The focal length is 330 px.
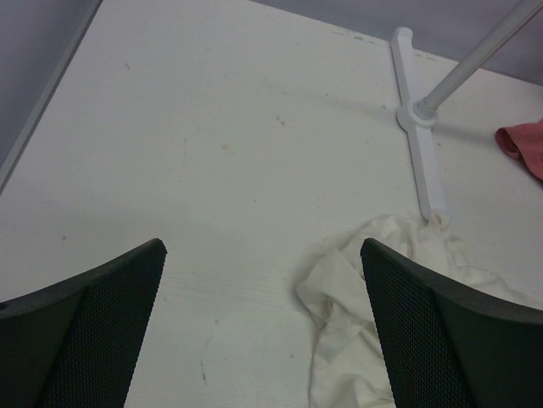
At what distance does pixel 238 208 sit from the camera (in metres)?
0.422

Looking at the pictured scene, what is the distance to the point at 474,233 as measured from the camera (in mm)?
485

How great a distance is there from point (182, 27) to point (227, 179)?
10.89 inches

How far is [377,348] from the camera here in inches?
14.93

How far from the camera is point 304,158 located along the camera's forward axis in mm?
472

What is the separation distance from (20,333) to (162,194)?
0.355 meters

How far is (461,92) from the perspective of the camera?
60.0 centimetres

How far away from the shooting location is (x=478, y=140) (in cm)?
56.1

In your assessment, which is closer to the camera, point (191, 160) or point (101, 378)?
point (101, 378)

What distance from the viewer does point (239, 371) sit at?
1.151ft

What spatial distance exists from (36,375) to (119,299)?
0.036m

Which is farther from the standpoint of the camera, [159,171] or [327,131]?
[327,131]

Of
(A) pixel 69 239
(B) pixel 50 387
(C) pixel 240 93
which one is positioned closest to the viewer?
(B) pixel 50 387

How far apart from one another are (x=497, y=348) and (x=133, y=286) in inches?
4.22

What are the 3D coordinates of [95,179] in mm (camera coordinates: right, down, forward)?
(-220, -32, 398)

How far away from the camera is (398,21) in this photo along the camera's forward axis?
60.2cm

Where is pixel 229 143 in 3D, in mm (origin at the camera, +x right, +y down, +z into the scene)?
(-65, -87, 457)

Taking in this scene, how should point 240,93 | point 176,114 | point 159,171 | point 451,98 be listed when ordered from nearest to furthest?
1. point 159,171
2. point 176,114
3. point 240,93
4. point 451,98

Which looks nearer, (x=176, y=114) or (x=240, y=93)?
(x=176, y=114)

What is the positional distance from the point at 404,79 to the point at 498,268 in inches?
12.97

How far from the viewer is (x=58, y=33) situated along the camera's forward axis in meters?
0.472

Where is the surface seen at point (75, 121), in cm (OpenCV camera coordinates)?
(-25.9, -10.9, 42.1)

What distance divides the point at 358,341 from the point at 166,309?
222mm
